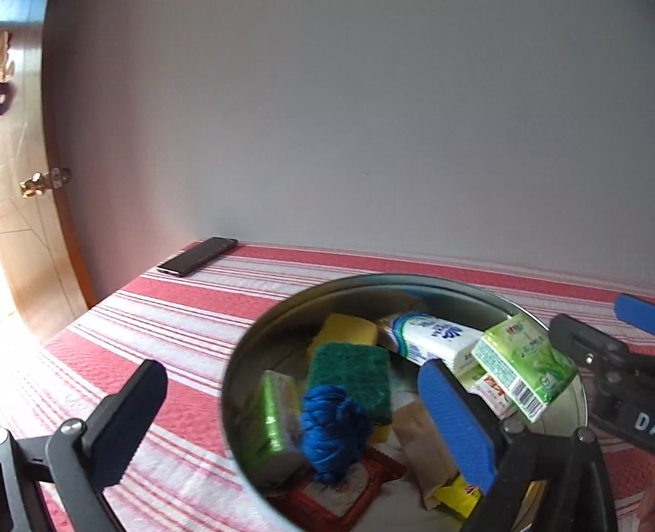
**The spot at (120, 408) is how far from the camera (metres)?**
It's about 0.065m away.

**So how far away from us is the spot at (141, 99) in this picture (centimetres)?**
It's about 39.5cm away.

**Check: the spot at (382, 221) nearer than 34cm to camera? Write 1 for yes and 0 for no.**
0

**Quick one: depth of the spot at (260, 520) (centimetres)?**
The spot at (260, 520) sits about 11.3cm away.

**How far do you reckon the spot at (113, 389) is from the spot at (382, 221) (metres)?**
About 0.385m.

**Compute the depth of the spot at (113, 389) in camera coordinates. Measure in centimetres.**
Estimated at 18.5cm.

